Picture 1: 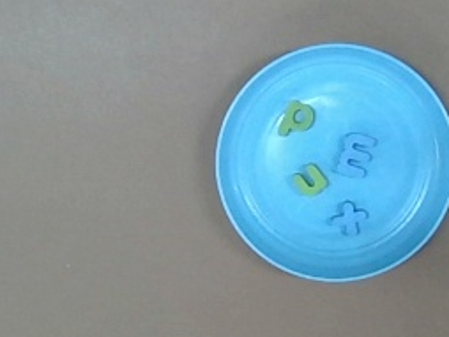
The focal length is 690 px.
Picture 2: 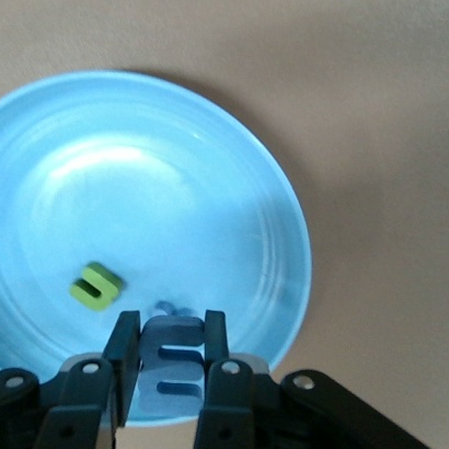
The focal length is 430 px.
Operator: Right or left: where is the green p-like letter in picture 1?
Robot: right
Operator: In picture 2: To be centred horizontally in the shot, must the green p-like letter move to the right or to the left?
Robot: right
